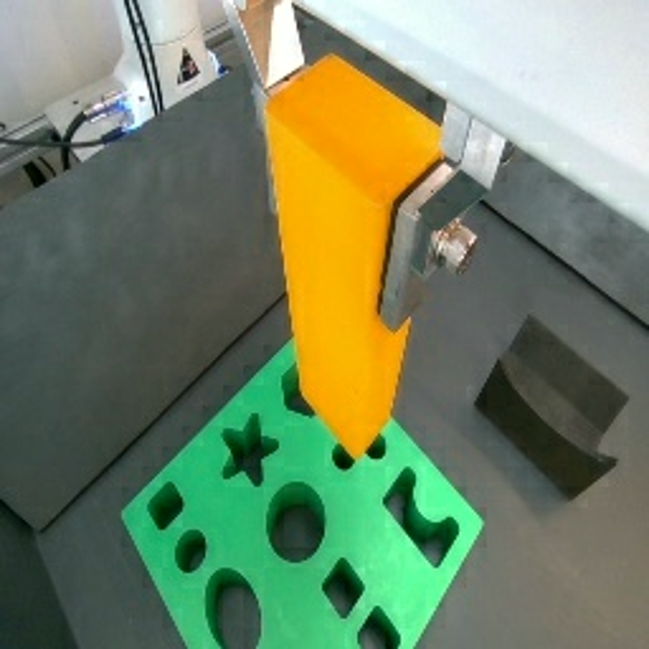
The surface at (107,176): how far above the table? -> 149 mm
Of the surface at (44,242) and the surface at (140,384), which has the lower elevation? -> The surface at (140,384)
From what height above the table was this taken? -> 405 mm
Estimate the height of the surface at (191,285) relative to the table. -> 60 mm
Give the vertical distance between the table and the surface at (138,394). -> 26 mm
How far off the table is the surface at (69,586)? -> 0 mm
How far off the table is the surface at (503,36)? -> 374 mm
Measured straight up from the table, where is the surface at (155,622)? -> 0 mm
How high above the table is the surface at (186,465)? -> 49 mm
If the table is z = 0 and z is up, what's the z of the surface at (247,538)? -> 49 mm
